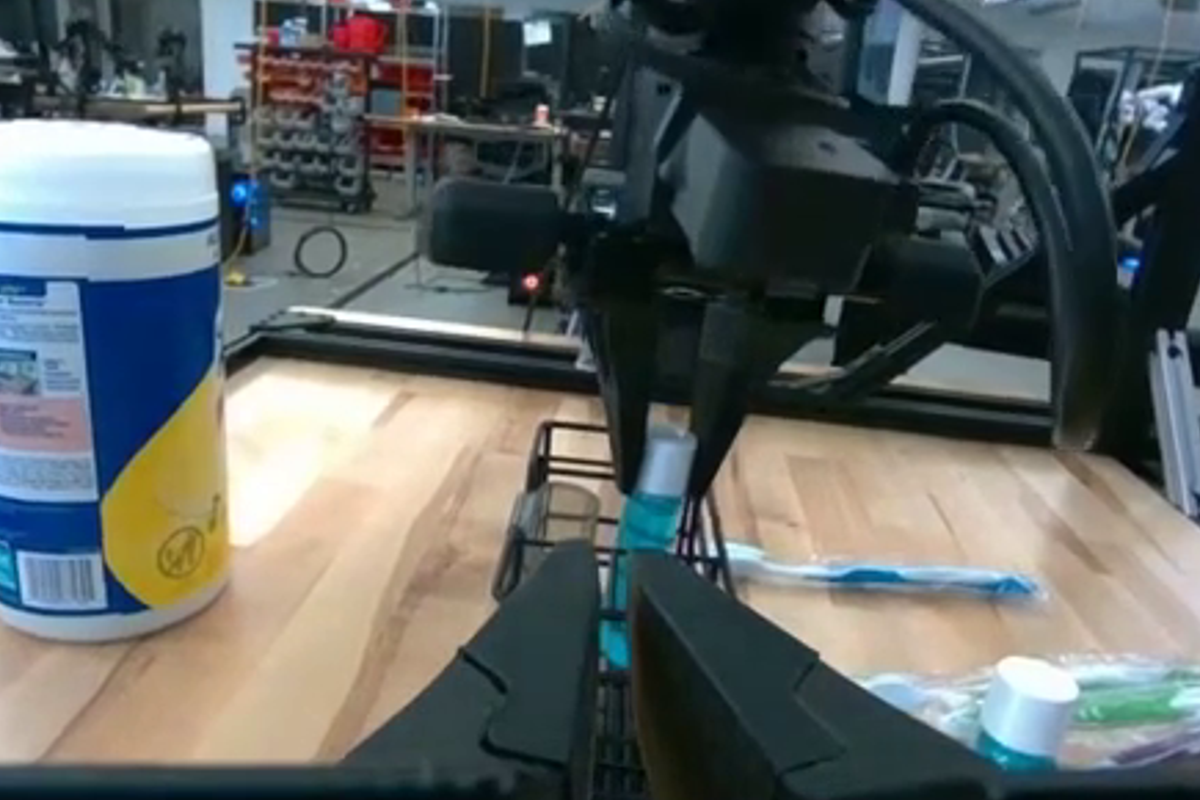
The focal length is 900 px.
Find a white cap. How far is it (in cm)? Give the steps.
Pixel: (1033, 693)
Edge pixels: (1014, 748), (1042, 664)
Size in pixels = √((1042 − 1014)² + (748 − 664)²) = 89 px
True size ≈ 3.4 cm
Distance from the camera = focal length × true size ÷ size in pixels = 900 × 3.4 ÷ 89 = 34.4 cm
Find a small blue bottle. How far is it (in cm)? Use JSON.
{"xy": [652, 503], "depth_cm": 32.1}
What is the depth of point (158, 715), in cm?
35.5
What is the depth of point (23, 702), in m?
0.356
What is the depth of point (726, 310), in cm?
30.5
